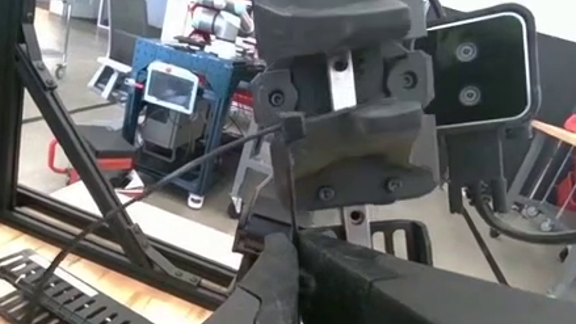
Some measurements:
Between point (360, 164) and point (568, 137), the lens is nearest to point (360, 164).
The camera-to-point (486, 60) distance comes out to 19.2 centimeters.
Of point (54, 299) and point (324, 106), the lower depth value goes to point (324, 106).
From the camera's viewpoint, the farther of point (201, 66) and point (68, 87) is point (68, 87).
